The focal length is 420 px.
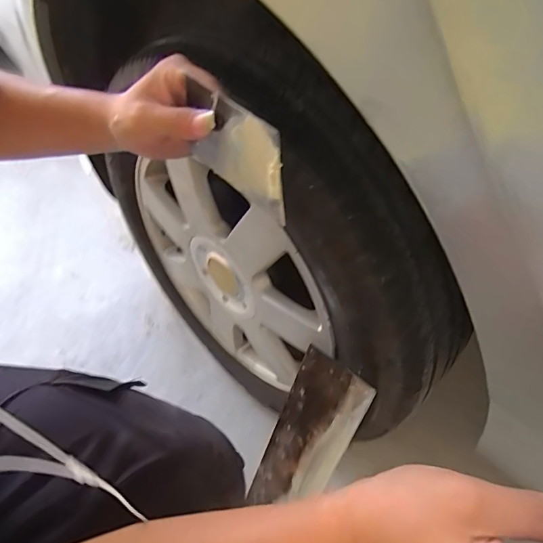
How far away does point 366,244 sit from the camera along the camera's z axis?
352mm

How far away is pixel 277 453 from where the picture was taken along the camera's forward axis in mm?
543

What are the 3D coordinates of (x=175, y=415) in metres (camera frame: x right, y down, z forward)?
(-0.111, 0.167, 0.484)

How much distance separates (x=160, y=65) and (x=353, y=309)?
0.855 feet

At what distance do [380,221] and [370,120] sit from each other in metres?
0.138

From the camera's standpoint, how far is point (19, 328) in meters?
0.940

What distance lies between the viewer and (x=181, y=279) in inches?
28.99

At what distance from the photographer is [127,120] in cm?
31.9

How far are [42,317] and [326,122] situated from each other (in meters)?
0.858

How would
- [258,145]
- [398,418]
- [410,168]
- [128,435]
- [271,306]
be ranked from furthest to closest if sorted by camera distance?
[271,306]
[398,418]
[128,435]
[258,145]
[410,168]

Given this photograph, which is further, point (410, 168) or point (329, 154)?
point (329, 154)

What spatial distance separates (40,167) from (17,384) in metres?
1.084

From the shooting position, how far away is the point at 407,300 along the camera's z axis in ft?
1.222

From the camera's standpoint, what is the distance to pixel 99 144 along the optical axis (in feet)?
1.285

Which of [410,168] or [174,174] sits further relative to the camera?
[174,174]

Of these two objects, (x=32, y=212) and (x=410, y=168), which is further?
(x=32, y=212)

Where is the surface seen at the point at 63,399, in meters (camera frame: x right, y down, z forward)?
(-0.219, 0.134, 0.439)

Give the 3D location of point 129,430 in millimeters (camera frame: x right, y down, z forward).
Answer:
(-146, 164, 431)

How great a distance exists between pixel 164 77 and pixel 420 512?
13.03 inches

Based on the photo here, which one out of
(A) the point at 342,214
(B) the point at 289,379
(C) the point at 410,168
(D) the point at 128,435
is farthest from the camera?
(B) the point at 289,379

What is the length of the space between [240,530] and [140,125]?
0.292 metres

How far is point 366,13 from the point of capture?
199 mm

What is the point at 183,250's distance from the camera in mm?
652
